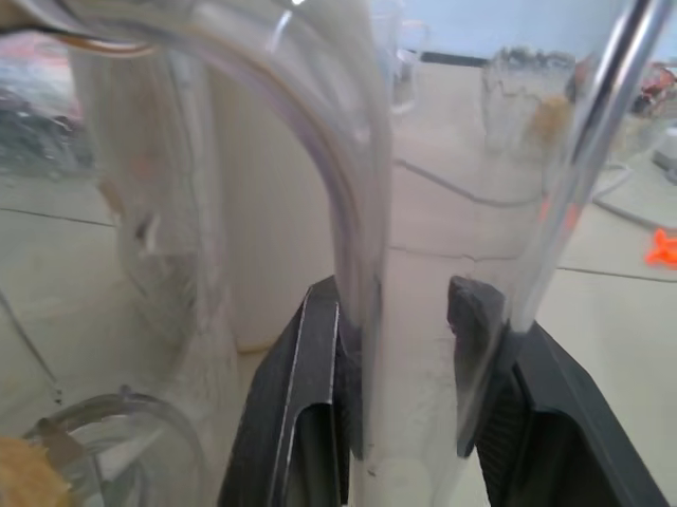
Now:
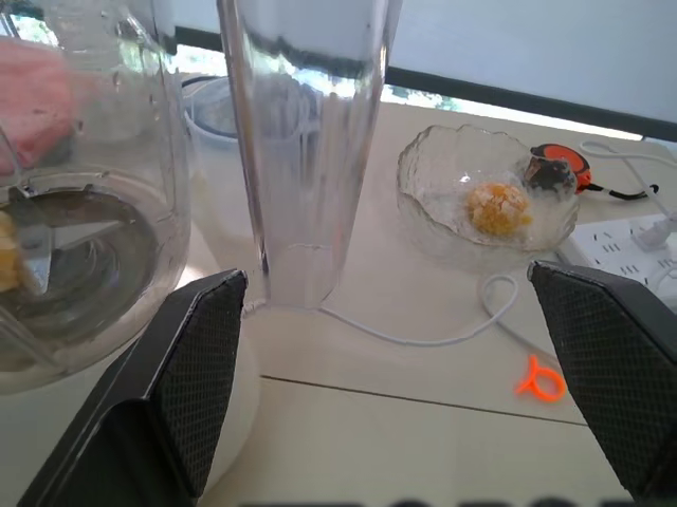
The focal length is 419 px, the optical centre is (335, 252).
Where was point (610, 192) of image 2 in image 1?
out of view
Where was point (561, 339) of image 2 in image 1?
on the gripper
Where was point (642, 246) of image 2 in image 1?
out of view
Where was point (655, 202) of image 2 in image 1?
out of view
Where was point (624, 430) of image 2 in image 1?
on the gripper
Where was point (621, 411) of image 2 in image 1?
on the gripper
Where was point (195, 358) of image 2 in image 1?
on the gripper
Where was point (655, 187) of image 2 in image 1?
out of view
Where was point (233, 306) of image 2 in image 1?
on the gripper
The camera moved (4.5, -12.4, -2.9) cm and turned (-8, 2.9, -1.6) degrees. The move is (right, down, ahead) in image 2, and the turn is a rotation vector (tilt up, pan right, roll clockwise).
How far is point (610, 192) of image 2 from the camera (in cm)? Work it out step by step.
Match in image 1: out of view, so can't triangulate
Estimated depth ≈ 46.3 cm
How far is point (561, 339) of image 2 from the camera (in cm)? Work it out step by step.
Match in image 1: it moves with the camera, so can't triangulate
Estimated depth ≈ 9.1 cm
